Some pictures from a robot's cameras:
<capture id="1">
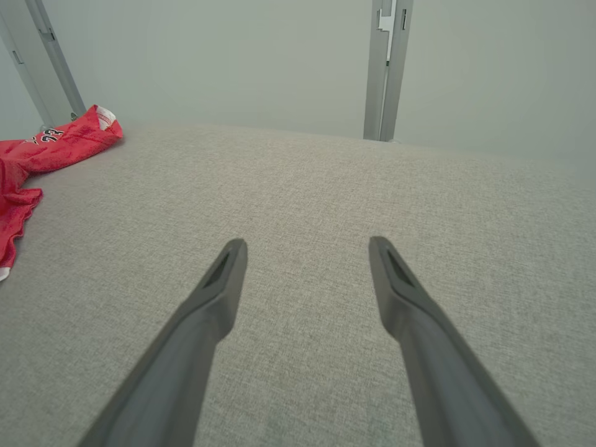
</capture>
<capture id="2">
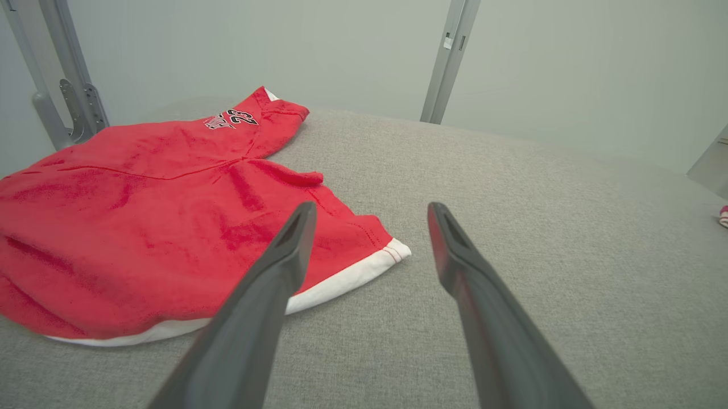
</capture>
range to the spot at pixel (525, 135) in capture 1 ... 0.627 m
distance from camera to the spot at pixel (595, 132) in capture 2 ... 0.875 m
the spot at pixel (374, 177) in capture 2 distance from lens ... 0.320 m
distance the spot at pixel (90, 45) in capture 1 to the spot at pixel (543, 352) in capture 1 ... 1.210 m
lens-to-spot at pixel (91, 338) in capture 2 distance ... 0.154 m
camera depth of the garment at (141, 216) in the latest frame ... 0.218 m
